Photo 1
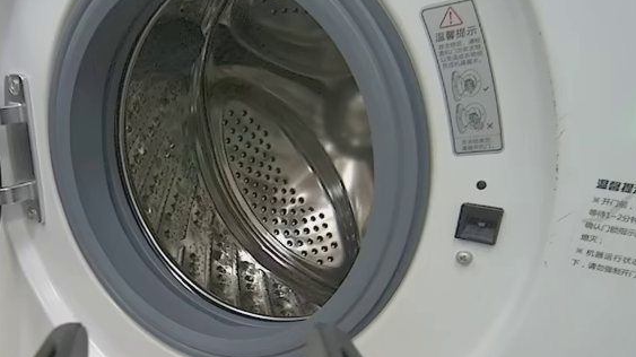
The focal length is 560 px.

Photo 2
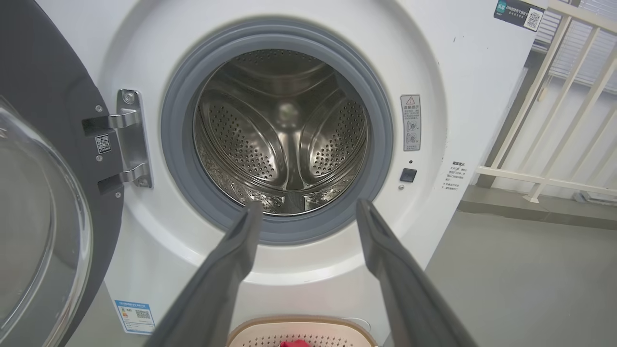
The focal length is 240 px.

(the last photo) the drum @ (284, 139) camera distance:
69.8 centimetres.
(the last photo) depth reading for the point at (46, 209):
20.5 centimetres.
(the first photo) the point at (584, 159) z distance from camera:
30.1 centimetres.
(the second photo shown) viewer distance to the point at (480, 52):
27.7 centimetres.
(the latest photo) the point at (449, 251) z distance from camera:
93.3 centimetres.
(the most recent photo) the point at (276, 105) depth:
65.3 centimetres.
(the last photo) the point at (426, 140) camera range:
33.9 centimetres.
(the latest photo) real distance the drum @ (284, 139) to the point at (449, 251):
80.1 centimetres.
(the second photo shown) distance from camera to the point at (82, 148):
23.5 centimetres.
